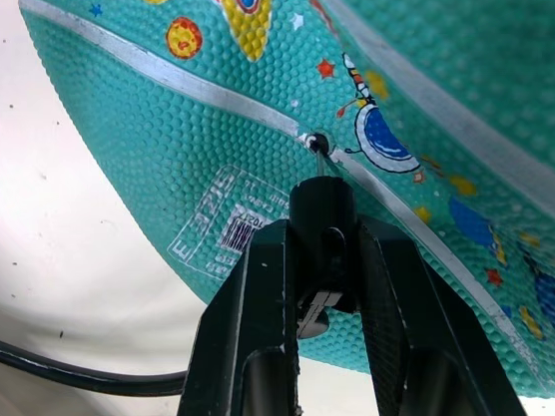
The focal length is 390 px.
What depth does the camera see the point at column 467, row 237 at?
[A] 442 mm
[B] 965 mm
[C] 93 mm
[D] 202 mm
[C] 93 mm

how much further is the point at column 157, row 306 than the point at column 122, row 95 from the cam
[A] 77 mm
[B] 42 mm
[A] 77 mm

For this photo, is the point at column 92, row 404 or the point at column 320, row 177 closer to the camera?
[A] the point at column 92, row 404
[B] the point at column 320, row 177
[B] the point at column 320, row 177

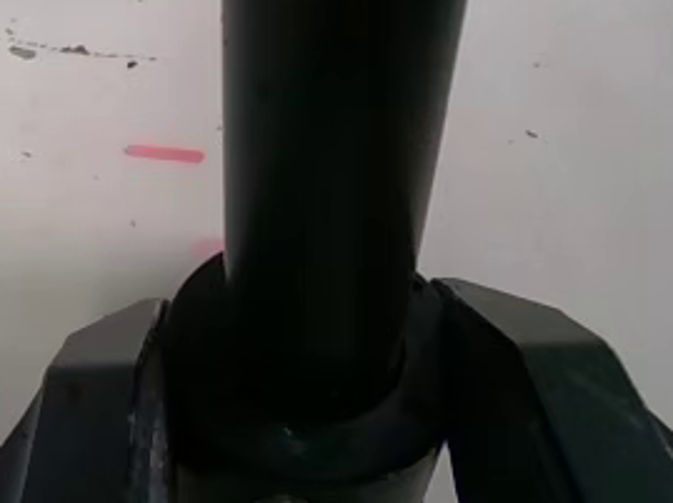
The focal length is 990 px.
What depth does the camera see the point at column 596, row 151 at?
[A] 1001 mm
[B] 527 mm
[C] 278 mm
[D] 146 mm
[D] 146 mm

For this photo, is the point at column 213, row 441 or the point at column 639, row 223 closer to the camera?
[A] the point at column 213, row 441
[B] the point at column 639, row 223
[A] the point at column 213, row 441

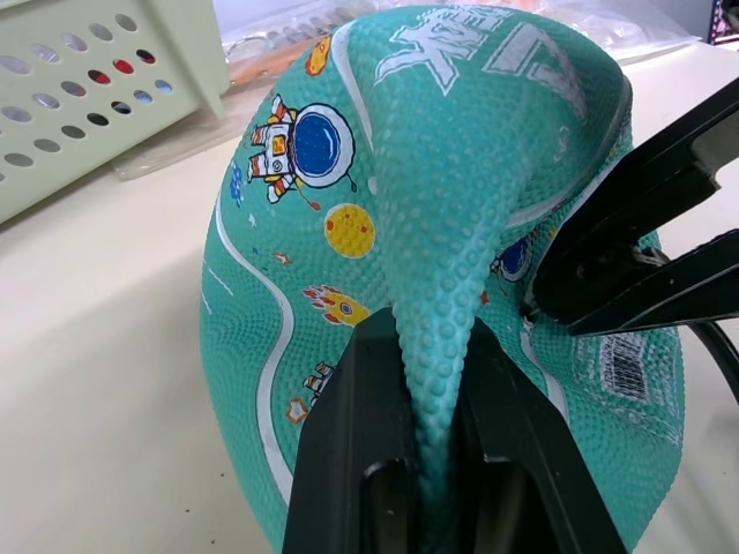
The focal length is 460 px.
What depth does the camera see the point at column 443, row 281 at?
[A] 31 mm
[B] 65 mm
[B] 65 mm

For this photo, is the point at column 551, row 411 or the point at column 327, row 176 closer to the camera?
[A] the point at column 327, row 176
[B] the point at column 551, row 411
[B] the point at column 551, row 411

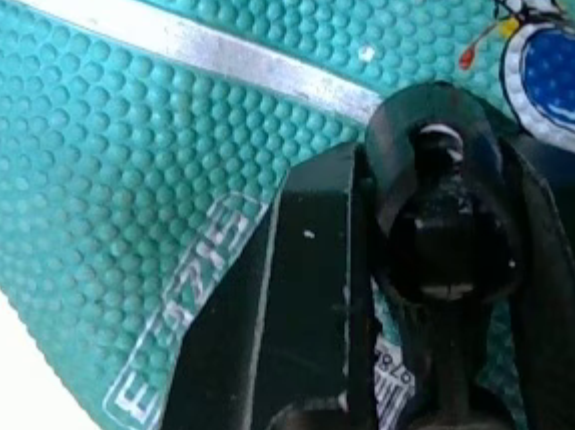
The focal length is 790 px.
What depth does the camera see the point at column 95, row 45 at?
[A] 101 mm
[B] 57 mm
[A] 101 mm

